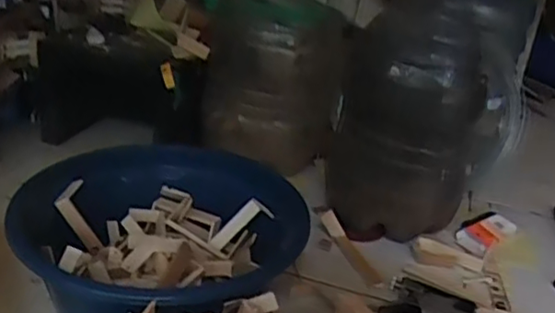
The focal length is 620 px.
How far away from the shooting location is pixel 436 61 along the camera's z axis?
0.81 metres

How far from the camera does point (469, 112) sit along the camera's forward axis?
2.871 ft

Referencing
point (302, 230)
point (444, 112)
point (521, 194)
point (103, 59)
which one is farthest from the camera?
point (521, 194)

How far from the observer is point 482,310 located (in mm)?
859

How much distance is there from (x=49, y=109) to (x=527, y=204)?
2.920ft

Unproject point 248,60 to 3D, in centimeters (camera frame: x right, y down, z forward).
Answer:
(-4.7, -15.8, 103.0)

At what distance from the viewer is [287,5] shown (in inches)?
43.49

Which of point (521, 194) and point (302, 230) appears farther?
point (521, 194)

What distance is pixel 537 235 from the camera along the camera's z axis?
3.433 ft

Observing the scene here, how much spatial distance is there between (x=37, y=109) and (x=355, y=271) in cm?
64.7

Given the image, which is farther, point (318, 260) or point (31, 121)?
point (31, 121)

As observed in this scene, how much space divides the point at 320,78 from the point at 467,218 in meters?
0.36

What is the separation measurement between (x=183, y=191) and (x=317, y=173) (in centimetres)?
32.6

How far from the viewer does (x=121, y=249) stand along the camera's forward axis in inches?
30.50

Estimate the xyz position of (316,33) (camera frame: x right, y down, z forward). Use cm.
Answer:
(6.2, -19.7, 101.0)

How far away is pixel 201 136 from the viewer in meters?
1.08

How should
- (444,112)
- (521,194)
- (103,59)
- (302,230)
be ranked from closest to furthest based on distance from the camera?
1. (302,230)
2. (444,112)
3. (103,59)
4. (521,194)

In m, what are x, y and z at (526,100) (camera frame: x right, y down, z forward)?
(0.546, -0.122, 1.385)

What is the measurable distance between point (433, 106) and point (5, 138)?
74.3 centimetres

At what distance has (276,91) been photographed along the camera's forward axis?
3.392ft

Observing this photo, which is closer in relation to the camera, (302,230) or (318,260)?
(302,230)

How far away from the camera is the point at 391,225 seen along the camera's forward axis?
100.7cm

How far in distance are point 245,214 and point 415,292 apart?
0.829 ft
